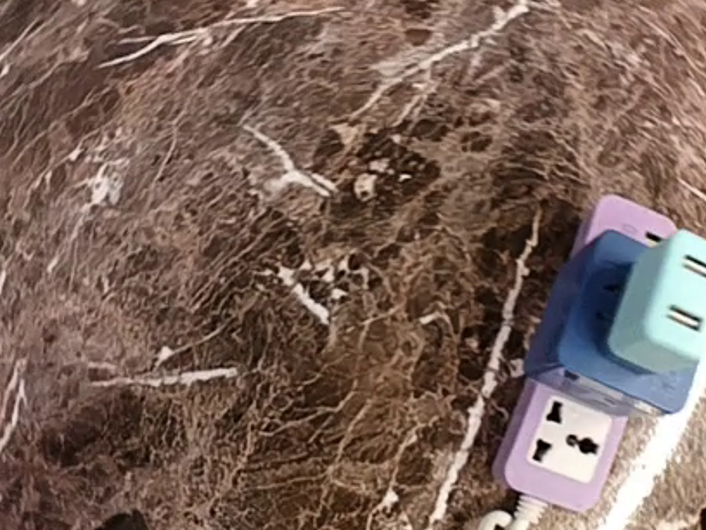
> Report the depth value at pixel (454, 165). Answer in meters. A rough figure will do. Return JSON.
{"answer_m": 0.33}
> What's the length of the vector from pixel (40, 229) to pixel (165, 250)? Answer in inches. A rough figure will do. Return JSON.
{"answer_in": 4}
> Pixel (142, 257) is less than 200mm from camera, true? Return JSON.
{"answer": false}
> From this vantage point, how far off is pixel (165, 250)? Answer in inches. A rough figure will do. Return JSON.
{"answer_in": 13}
